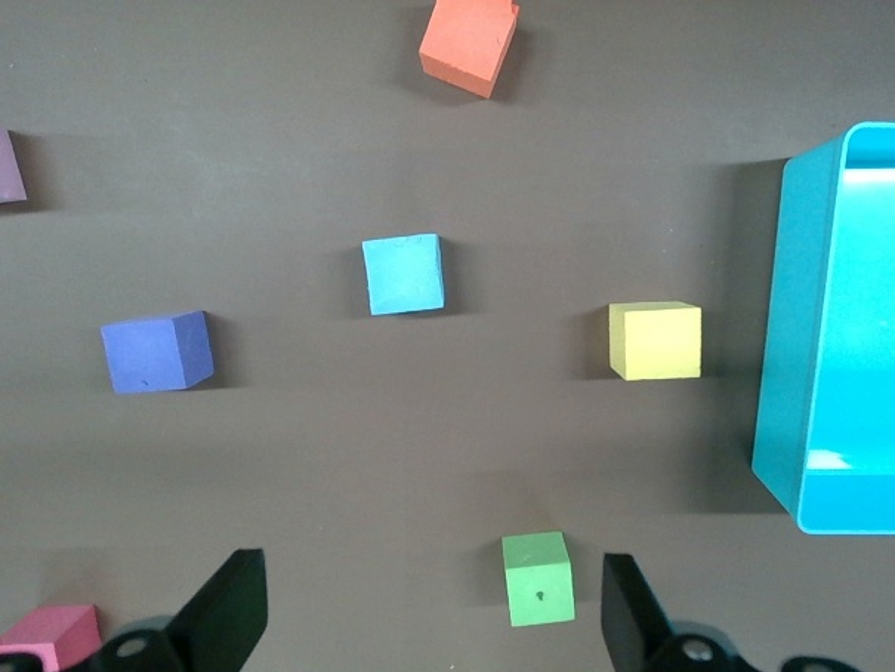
gripper-frame in-plane gripper move to the block at (x=156, y=354)	25.5 centimeters to the left / 2.6 centimeters up
gripper-frame in-plane gripper move to the yellow cube	16.2 centimeters to the right / 4.0 centimeters up
tool tip to the block at (x=156, y=354) along axis	32.1 centimeters
